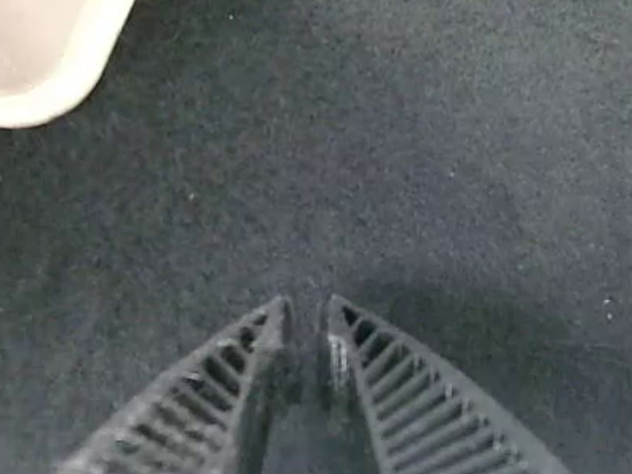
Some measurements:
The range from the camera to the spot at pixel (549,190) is 14.4 centimetres.
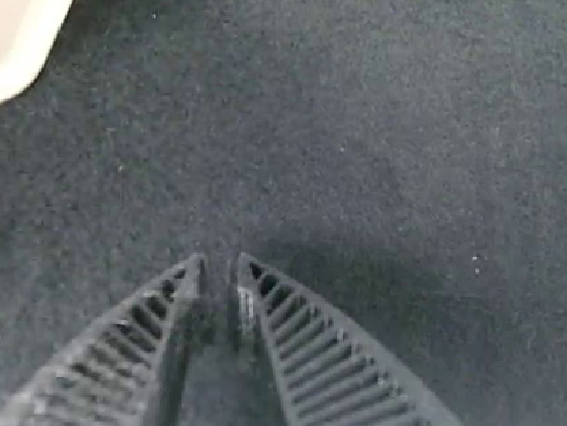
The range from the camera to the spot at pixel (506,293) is 14.3 centimetres.
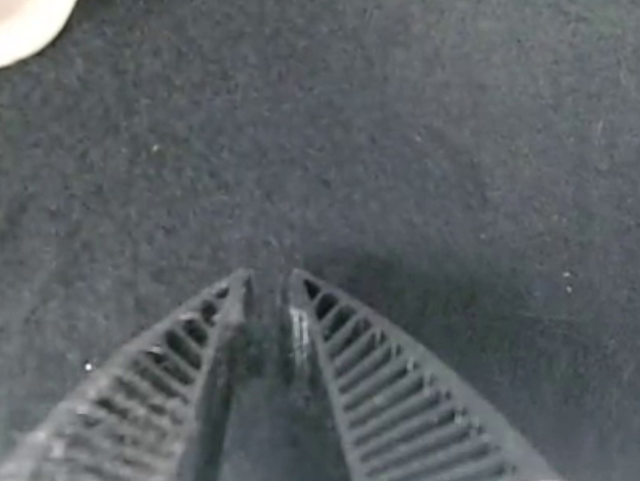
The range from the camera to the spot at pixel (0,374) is 13.0 centimetres.
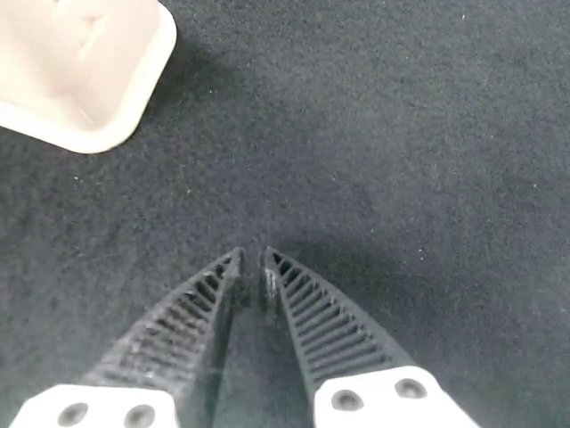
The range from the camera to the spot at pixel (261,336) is 12.5 centimetres.
